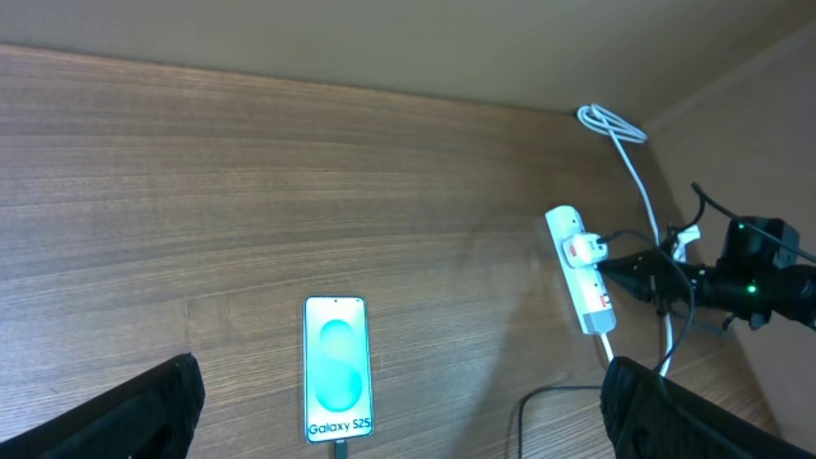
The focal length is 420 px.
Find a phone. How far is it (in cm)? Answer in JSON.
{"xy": [338, 399], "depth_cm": 42.3}
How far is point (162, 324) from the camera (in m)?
0.383
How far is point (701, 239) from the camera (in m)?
0.850
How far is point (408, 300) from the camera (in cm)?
50.8
